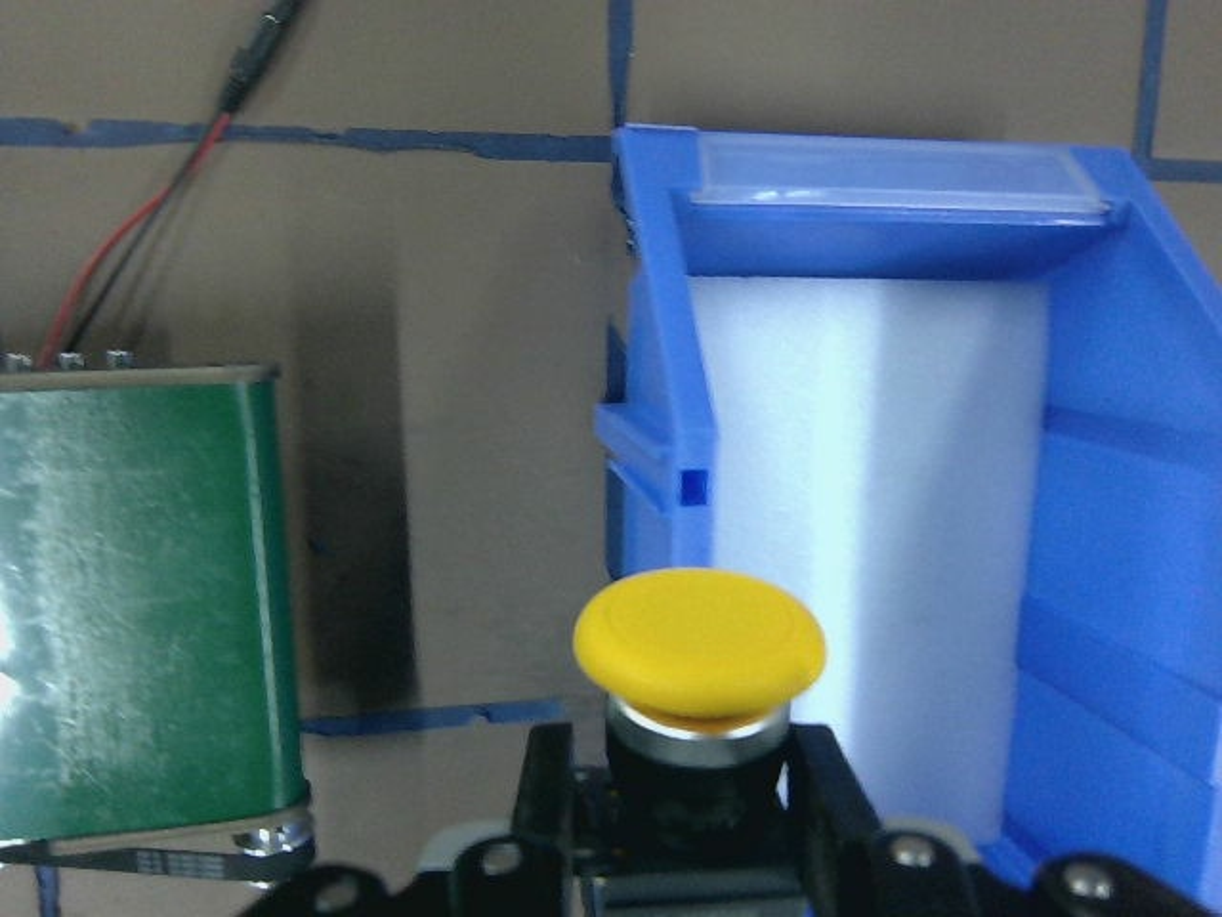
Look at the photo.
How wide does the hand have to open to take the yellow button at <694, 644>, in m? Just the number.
0.042

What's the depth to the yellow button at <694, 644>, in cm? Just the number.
14.8

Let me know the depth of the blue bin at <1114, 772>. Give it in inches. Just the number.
13.4

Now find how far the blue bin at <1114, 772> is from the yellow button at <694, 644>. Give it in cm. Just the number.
27.7

